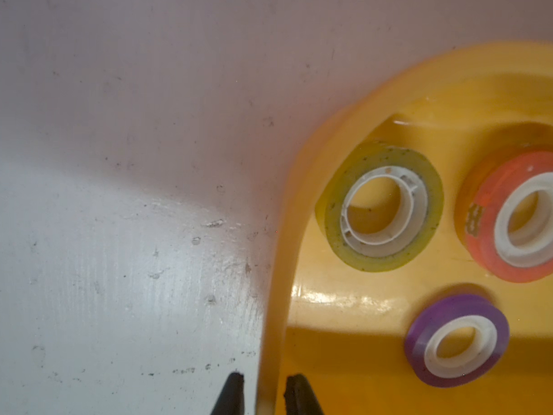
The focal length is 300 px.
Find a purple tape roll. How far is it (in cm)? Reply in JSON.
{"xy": [463, 310], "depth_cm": 15.7}
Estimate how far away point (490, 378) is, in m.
0.180
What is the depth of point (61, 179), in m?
0.127
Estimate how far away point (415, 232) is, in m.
0.132
